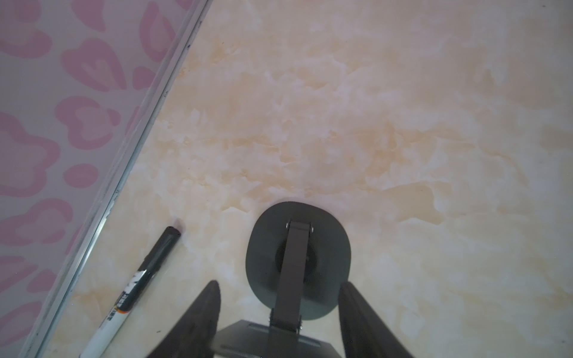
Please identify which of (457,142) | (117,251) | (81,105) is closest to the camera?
(457,142)

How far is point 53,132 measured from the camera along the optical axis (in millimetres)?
225

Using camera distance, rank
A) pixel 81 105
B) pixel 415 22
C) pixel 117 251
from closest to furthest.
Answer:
1. pixel 415 22
2. pixel 117 251
3. pixel 81 105

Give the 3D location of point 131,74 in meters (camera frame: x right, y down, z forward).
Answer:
(-0.199, -0.132, 0.270)

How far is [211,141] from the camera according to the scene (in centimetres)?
20.4

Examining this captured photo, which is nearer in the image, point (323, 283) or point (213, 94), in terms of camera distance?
point (323, 283)

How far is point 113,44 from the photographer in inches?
9.50

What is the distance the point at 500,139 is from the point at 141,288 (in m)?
0.313

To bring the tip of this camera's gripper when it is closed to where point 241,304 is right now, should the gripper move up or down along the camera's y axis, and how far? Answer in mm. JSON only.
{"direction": "down", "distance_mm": 49}

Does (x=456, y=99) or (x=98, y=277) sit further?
(x=98, y=277)

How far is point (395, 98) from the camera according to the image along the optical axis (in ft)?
0.546

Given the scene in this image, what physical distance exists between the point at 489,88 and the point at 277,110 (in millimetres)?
165

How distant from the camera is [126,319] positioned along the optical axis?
0.195m

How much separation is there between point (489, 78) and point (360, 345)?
19.9cm

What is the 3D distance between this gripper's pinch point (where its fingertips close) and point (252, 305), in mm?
91

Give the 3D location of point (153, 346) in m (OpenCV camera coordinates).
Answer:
(-0.116, 0.145, 0.184)

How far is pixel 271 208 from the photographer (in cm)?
17.2

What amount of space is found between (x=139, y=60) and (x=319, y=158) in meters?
0.278

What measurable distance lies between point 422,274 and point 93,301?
0.308 meters

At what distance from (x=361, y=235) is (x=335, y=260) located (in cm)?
2.7

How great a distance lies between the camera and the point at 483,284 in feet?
0.437

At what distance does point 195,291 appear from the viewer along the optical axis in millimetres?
183

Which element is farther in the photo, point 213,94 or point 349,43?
point 213,94

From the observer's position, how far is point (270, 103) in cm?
19.4

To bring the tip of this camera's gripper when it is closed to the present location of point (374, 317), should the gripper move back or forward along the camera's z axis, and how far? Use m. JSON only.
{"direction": "back", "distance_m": 0.024}

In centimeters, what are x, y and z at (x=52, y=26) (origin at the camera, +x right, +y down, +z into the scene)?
(-22.2, -14.0, 19.6)

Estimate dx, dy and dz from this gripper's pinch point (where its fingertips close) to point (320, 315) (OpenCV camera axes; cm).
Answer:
(3.2, 4.5, 5.7)
